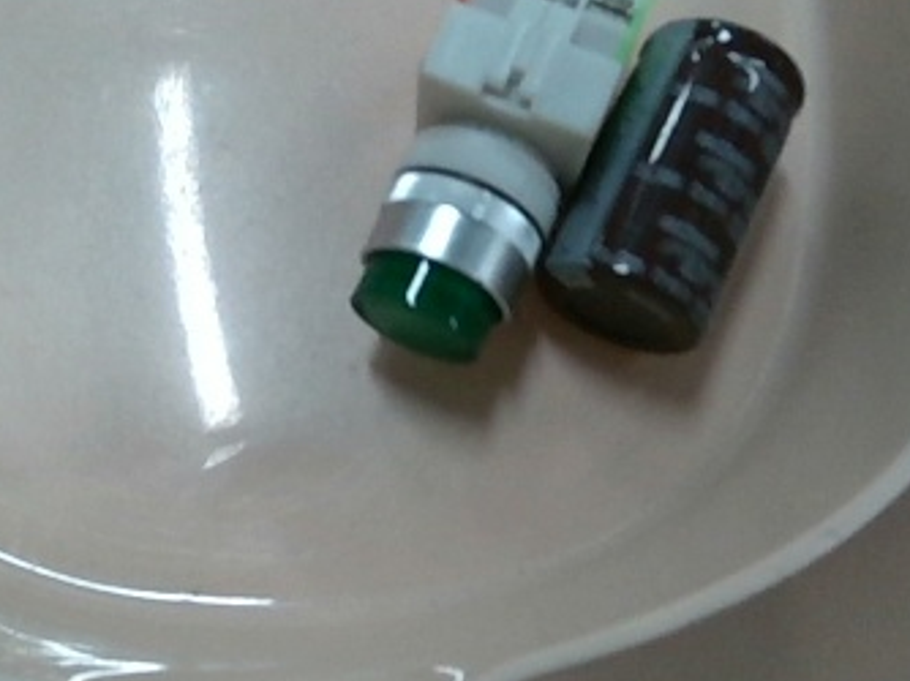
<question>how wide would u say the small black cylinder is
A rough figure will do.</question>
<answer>3 cm</answer>
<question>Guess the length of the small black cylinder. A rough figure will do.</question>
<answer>5 cm</answer>
